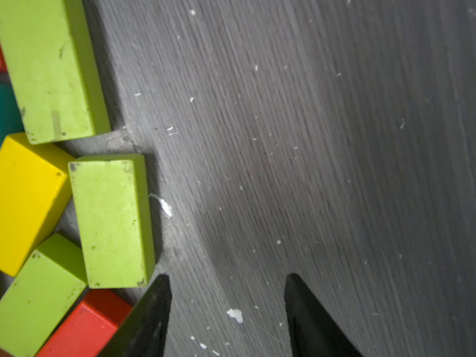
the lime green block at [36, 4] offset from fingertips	left 7.7 cm, up 9.7 cm and forward 4.0 cm
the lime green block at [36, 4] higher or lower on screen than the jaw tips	higher
